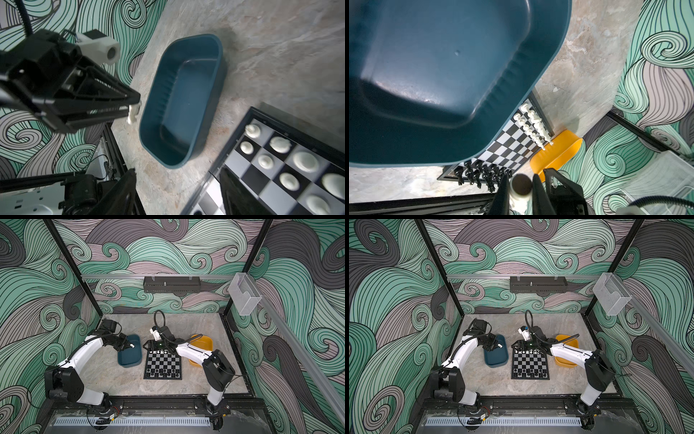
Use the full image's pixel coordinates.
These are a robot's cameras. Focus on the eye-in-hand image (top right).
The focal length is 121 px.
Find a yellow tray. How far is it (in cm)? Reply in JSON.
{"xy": [554, 149], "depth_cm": 47.2}
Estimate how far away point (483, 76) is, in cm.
19.1
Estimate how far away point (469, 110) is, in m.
0.212
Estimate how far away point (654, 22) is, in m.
0.345
